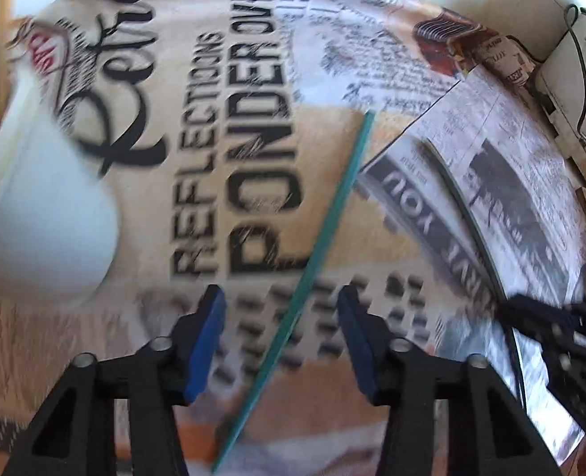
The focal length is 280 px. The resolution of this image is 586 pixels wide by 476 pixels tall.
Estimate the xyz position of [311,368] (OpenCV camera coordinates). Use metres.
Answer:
(0.009, 0.063, 0.121)

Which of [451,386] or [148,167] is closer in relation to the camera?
[451,386]

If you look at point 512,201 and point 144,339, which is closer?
point 144,339

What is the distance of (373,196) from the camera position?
154 mm

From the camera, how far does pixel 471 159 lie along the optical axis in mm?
178

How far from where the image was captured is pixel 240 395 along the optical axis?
11.2cm

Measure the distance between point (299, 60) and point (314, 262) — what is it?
0.525 feet

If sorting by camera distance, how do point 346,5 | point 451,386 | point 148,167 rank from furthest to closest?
point 346,5
point 148,167
point 451,386

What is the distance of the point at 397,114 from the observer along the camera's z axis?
180 millimetres

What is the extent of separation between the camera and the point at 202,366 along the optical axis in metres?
0.08

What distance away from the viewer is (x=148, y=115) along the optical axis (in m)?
0.15

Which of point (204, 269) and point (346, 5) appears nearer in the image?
point (204, 269)

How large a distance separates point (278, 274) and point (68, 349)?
0.412 ft

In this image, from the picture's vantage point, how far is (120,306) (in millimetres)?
115

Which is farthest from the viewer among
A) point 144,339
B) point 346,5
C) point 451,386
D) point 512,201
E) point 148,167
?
point 346,5

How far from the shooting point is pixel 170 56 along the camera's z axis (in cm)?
17.2

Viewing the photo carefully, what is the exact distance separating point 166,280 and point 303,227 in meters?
0.07

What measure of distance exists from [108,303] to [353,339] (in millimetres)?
118

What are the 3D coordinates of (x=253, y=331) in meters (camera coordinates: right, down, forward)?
(-0.018, 0.044, 0.123)

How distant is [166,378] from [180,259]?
0.07 metres

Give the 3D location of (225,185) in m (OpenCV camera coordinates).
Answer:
(-0.036, -0.028, 0.143)

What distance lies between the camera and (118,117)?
0.15m

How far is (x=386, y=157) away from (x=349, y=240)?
6.4 centimetres
